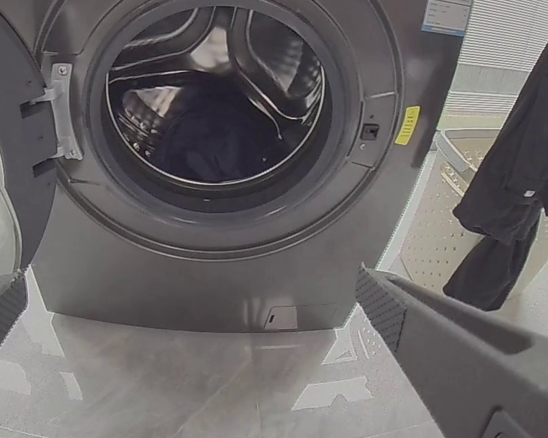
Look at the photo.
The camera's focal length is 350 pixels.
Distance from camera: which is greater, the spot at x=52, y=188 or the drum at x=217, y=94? the drum at x=217, y=94
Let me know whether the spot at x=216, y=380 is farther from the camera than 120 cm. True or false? false
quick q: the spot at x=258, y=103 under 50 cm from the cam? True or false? false
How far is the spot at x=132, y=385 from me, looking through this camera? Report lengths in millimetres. 604 mm
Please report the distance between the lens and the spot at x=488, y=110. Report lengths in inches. 59.6 in
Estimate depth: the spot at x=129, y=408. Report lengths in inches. 22.6 in
